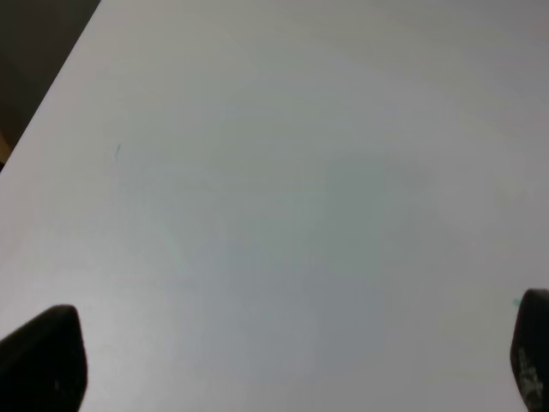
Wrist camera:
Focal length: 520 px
<question>Measure the straight-line distance from the surface at (x=27, y=242) to the surface at (x=491, y=129). (in mm)</question>
<answer>411 mm</answer>
<question>Depth reading at the surface at (x=27, y=242) in mm?</question>
<answer>388 mm</answer>
<question>Let me know the depth of the surface at (x=24, y=68). (in mm)</question>
<answer>1212 mm</answer>
<question>What's the camera depth reading for the surface at (x=98, y=64) in mm?</question>
<answer>508 mm</answer>
<question>What's the spatial distance between the surface at (x=72, y=249) and the surface at (x=434, y=18) in mm?</question>
<answer>458 mm</answer>
